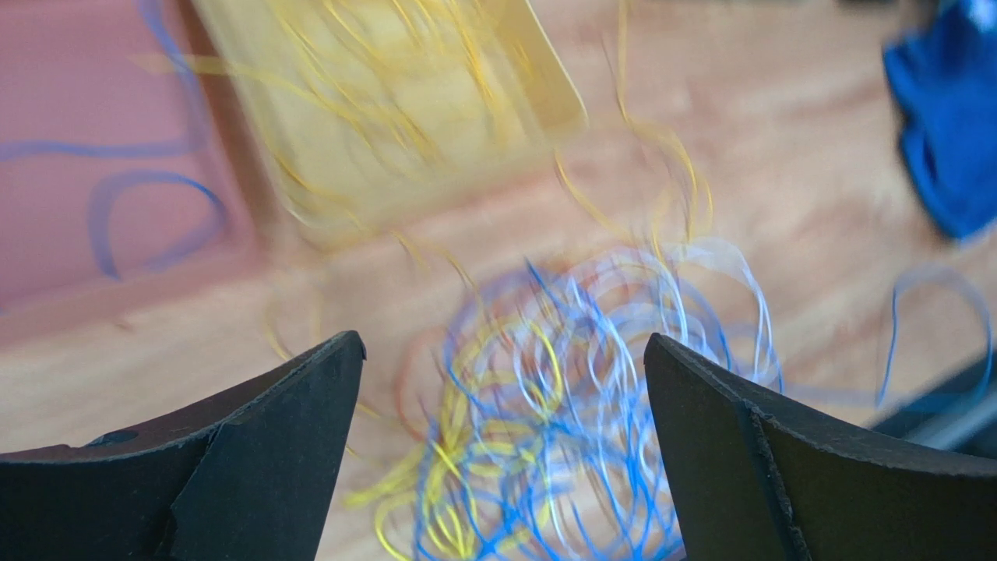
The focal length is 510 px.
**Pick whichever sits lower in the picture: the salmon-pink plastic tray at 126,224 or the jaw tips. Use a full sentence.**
The jaw tips are lower in the picture.

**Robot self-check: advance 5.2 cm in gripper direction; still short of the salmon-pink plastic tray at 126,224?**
Yes.

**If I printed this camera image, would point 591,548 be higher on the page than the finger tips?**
No.

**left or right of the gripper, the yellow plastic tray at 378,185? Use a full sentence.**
Aligning the TCP with the yellow plastic tray at 378,185 requires a shift to the left.

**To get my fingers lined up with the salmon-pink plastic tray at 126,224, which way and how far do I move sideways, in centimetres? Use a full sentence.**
The lateral move that lines the hand up with the salmon-pink plastic tray at 126,224 is 21.2 cm left.

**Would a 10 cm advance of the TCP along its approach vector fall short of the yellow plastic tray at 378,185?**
Yes.

